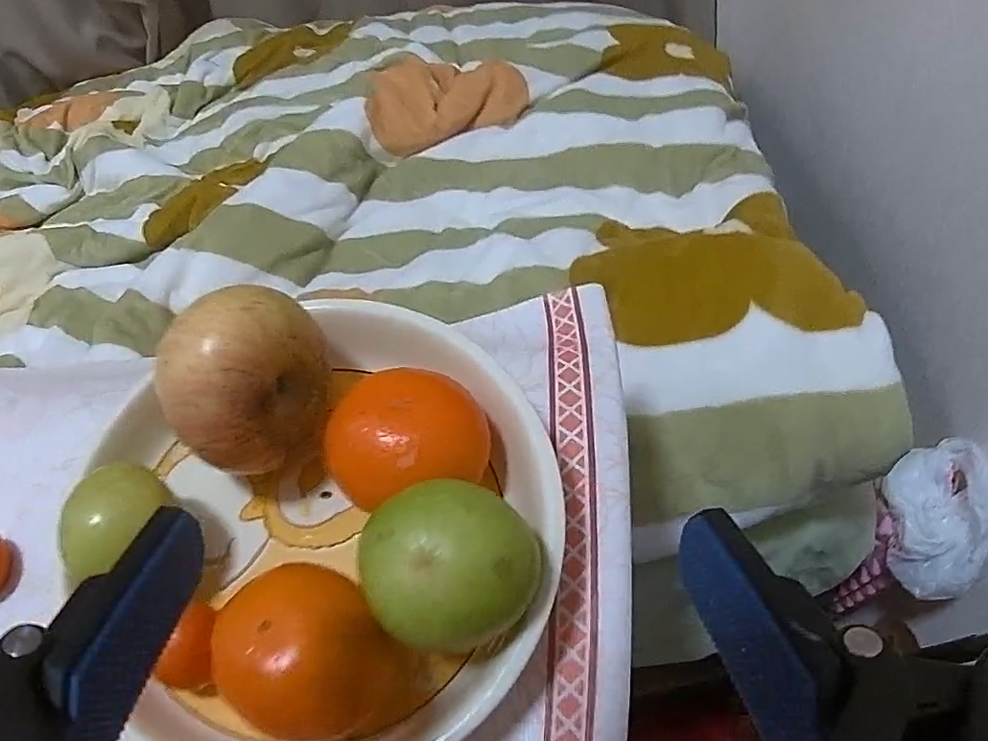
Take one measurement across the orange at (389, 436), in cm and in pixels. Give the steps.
Real size ~ 5.8 cm
Edge pixels: (323, 455), (482, 412)
Size in pixels = sqrt((482 - 323)**2 + (455 - 412)**2) = 165 px
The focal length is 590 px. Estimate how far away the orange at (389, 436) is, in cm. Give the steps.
Depth = focal length * real size / size in pixels = 590 * 5.8 / 165 = 20.7 cm
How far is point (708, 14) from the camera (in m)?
0.96
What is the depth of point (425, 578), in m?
0.15
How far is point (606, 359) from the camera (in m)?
0.26
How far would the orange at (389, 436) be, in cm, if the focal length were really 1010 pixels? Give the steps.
Depth = focal length * real size / size in pixels = 1010 * 5.8 / 165 = 35.5 cm
